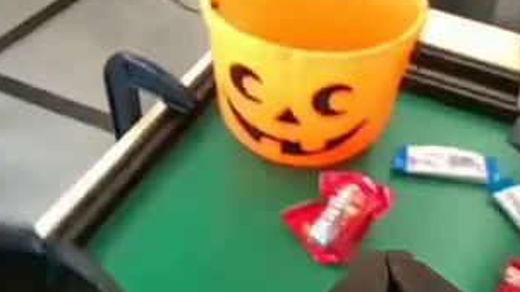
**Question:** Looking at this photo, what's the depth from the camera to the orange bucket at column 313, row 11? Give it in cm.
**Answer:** 51.8cm

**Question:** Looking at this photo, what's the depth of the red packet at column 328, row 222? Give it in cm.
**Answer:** 42.1cm

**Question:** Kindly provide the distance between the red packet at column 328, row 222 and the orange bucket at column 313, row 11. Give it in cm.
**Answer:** 21.4cm

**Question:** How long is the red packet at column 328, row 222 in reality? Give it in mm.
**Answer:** 74mm

